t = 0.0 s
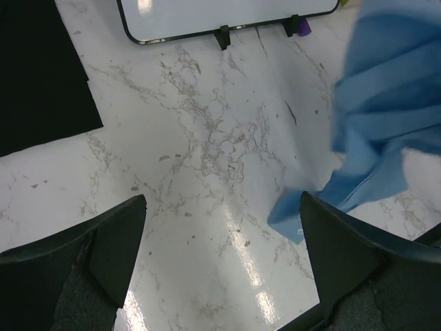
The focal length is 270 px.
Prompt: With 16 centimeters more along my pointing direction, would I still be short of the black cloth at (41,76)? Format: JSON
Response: {"result": true}

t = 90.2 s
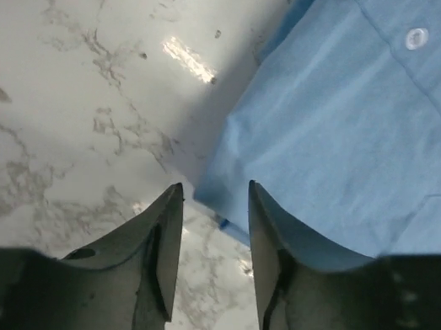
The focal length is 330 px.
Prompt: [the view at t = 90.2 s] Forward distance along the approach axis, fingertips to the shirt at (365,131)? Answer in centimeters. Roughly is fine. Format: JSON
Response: {"result_cm": 4}

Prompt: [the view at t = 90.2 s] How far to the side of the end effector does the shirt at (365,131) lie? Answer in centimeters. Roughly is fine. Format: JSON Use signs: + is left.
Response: {"left_cm": -8}

